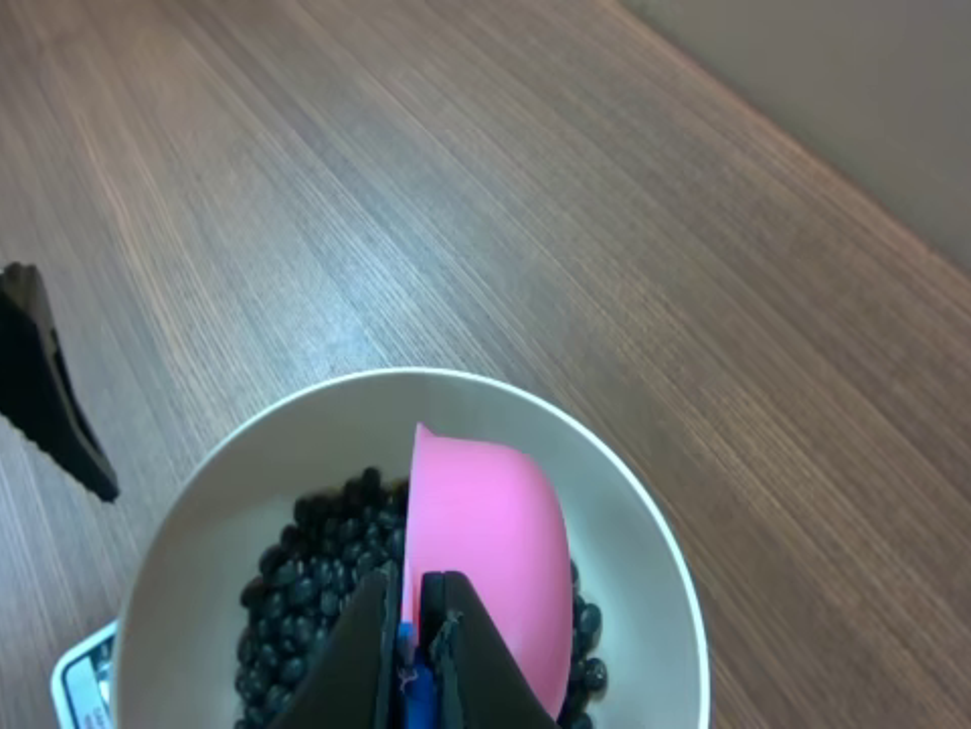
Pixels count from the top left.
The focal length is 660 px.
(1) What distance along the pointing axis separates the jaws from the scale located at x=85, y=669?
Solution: around 0.119 m
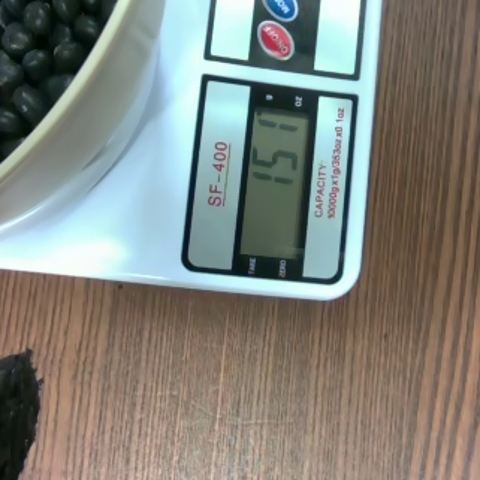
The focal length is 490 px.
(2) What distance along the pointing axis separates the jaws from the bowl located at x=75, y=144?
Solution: around 0.027 m
